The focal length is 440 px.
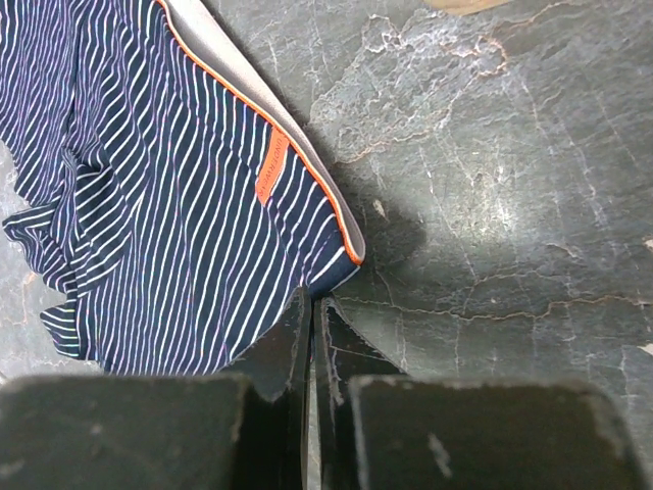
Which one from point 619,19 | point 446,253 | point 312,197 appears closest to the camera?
point 619,19

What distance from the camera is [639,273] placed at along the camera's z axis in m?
0.101

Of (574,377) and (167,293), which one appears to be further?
(167,293)

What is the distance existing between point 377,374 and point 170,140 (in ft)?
0.544

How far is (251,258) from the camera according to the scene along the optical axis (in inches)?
7.19

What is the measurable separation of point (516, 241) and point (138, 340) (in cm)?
23.2

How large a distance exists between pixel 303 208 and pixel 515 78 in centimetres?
7.7

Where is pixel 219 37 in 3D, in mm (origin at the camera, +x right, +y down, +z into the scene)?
(-42, -82, 172)

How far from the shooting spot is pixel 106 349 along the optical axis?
0.300 meters

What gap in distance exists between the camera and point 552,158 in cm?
10.9

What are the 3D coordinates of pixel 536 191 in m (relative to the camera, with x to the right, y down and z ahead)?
(0.053, -0.014, 0.112)

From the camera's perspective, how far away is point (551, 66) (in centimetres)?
10.6

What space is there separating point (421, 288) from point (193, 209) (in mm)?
115

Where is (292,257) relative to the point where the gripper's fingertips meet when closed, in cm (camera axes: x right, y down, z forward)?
(-0.8, -1.2, 1.6)

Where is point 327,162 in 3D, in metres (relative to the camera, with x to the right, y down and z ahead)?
(0.000, -0.029, 0.154)

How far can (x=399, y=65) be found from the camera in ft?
0.428

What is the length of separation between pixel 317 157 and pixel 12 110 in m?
0.326

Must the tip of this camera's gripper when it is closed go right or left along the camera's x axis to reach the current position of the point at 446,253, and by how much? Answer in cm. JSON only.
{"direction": "right", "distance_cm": 4.0}

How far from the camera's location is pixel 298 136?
6.08 inches

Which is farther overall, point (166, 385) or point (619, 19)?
point (619, 19)

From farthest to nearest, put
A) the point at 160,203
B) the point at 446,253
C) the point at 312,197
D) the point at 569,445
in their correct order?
the point at 160,203, the point at 312,197, the point at 446,253, the point at 569,445

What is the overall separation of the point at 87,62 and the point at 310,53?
6.69 inches

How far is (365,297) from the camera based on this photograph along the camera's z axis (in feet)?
0.502

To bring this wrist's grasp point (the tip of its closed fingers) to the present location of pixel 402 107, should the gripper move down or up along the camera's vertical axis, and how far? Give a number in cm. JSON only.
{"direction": "up", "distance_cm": 5.8}

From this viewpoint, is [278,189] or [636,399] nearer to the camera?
[636,399]

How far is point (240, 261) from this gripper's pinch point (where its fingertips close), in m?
0.051

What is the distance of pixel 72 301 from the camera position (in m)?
0.323
